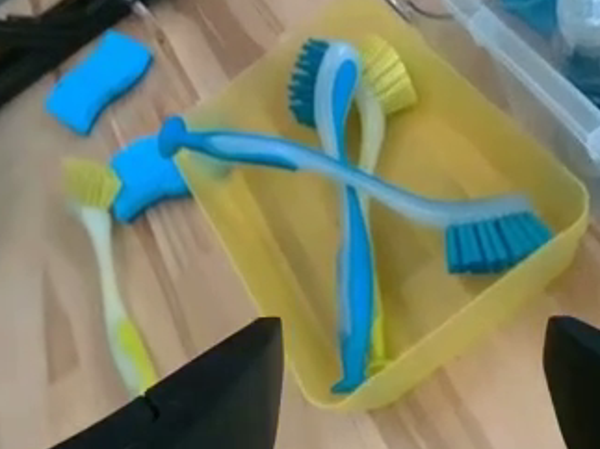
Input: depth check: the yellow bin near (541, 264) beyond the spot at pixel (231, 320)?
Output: nope
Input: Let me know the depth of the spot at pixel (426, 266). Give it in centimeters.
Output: 39.5 cm
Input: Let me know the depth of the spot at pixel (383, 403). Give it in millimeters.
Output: 355 mm
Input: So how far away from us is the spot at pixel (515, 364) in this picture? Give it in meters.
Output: 0.343 m
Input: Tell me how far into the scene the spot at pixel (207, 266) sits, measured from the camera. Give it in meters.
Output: 0.478 m
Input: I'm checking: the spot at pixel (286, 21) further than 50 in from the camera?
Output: nope
